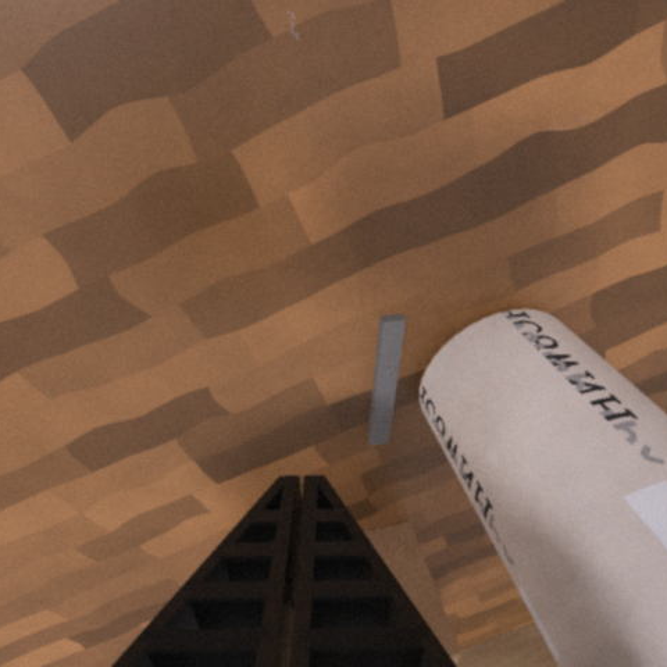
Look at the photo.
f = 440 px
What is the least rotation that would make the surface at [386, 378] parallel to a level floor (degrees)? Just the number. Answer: 0
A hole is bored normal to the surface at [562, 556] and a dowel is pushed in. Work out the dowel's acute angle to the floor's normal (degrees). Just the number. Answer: 90
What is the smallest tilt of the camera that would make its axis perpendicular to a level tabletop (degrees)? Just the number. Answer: 38
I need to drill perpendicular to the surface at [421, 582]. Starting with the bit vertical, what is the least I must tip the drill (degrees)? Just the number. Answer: 90
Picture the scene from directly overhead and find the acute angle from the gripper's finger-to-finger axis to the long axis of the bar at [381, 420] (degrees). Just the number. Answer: 87
